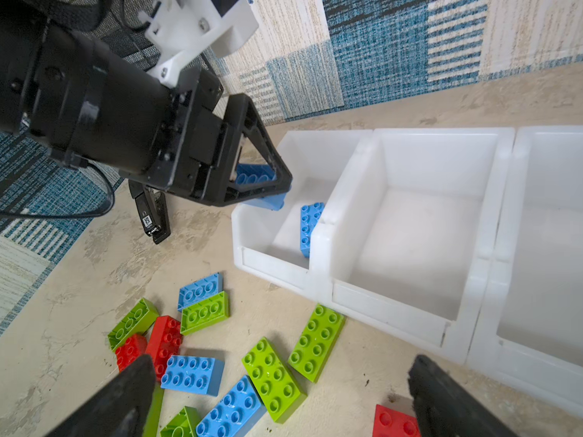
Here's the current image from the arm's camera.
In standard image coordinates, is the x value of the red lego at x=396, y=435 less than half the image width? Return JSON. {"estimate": "no"}
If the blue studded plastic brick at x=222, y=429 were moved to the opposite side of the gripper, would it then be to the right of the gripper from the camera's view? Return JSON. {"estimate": "yes"}
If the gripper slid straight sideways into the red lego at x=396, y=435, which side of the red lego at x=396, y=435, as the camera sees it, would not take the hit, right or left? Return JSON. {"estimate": "right"}
